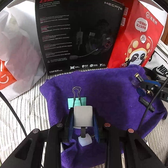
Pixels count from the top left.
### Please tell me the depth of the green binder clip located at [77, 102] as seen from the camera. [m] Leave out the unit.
0.172

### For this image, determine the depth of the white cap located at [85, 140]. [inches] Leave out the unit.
4.6

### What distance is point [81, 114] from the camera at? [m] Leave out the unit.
0.102

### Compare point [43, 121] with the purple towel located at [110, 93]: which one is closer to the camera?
point [43, 121]

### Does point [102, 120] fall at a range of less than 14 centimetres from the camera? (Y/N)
Y

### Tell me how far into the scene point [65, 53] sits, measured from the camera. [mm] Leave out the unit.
193

